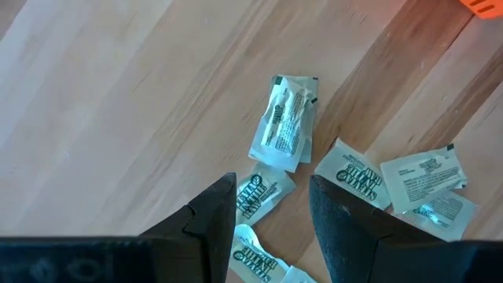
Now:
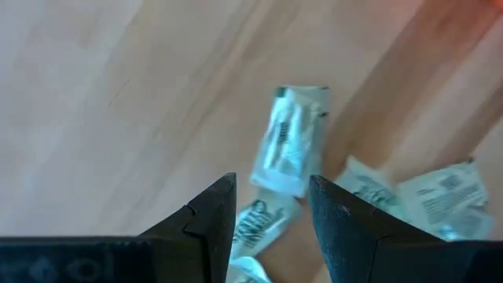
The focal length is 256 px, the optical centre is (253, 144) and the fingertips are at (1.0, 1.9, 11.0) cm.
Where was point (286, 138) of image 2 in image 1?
[280, 119]
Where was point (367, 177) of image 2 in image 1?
[353, 157]
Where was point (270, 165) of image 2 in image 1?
[266, 142]
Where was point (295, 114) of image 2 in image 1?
[289, 98]
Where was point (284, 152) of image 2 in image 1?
[279, 131]
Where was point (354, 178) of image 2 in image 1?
[341, 158]
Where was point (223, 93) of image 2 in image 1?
[228, 82]
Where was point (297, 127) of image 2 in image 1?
[290, 110]
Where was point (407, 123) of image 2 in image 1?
[389, 110]
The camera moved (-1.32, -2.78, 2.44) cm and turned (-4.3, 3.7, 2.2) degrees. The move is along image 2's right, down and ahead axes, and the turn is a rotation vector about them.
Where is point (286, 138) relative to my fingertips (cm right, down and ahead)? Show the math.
Match in image 1: (280, 119)
Lens distortion: small
Corrected for the turn = (280, 119) rotated by (4.3, -3.7, -2.2) degrees = (262, 99)
Parallax in y = 99 - 138 = -39 px
Pixels from centre = 99 - 144 = -45 px
Depth = (focal length * move down - pixels from centre * move ahead) / parallax = (256 * (-2.78) - (-45) * 2.44) / (-39) = (-711.68 - (-109.8)) / (-39) = -601.88 / (-39) = 15.4 cm
Right of the camera = (x - centre x) * depth / focal length = (286 - 253) * 15.4 / 256 = 2.0 cm
Down from the camera = (y - centre y) * depth / focal length = (138 - 144) * 15.4 / 256 = -0.4 cm
From the fingertips = (right, down, depth) - fingertips = (2.0, -0.4, 15.4) - (1.0, 1.9, 11.0) = (1.0, -2.3, 4.4) cm
Between the fingers? no
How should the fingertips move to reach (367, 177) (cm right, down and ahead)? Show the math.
Match in image 1: (353, 157)
Lens distortion: small
Corrected for the turn = (353, 157) rotated by (4.3, -3.7, -2.2) degrees = (334, 134)
Parallax in y = 134 - 177 = -43 px
Pixels from centre = 134 - 144 = -10 px
Depth = (focal length * move down - pixels from centre * move ahead) / parallax = (256 * (-2.78) - (-10) * 2.44) / (-43) = (-711.68 - (-24.4)) / (-43) = -687.28 / (-43) = 16.0 cm
Right of the camera = (x - centre x) * depth / focal length = (367 - 253) * 16.0 / 256 = 7.1 cm
Down from the camera = (y - centre y) * depth / focal length = (177 - 144) * 16.0 / 256 = 2.1 cm
From the fingertips = (right, down, depth) - fingertips = (7.1, 2.1, 16.0) - (1.0, 1.9, 11.0) = (6.1, 0.2, 5.0) cm
Between the fingers? no
